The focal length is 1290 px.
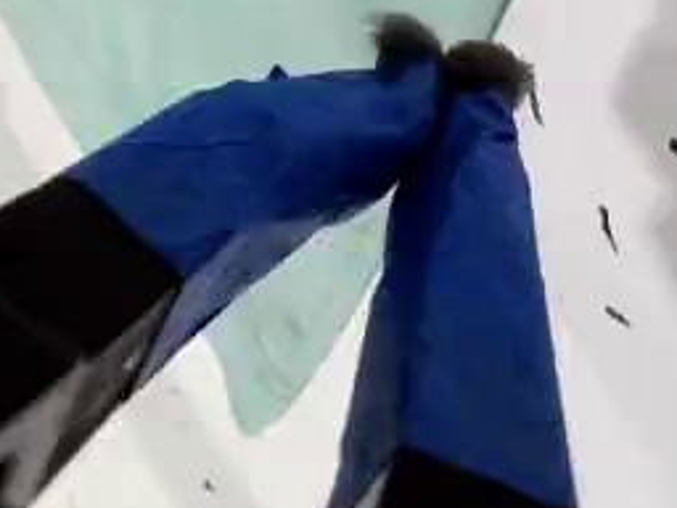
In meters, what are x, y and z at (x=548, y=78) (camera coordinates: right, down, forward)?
(0.044, -0.037, 0.268)

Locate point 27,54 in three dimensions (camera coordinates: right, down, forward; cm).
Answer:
(-9.7, -6.3, 40.8)

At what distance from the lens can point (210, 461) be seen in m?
0.365

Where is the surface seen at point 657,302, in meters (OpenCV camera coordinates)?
(0.064, 0.010, 0.258)

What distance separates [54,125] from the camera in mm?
403

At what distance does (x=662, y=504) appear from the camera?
0.864ft

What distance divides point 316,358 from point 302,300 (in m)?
0.015

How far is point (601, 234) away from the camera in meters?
0.265

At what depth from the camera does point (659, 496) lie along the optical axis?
264mm

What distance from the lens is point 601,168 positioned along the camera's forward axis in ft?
0.862

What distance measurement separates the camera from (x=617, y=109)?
25.8 centimetres

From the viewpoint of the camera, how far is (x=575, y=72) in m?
0.263

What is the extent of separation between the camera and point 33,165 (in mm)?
414

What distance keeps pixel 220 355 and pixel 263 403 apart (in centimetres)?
1.9
